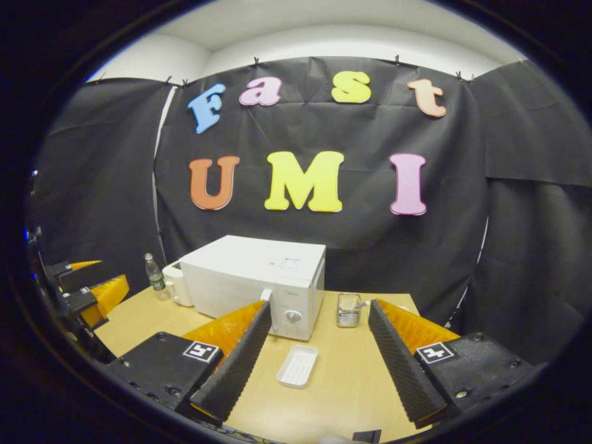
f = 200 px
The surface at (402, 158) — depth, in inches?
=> Around 27.9in
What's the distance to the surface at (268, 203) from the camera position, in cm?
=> Around 92.1cm
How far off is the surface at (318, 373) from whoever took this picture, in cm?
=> Around 34.9cm
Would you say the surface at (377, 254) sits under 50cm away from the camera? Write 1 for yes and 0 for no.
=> 0
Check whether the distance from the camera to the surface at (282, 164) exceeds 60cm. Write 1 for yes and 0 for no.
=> 1
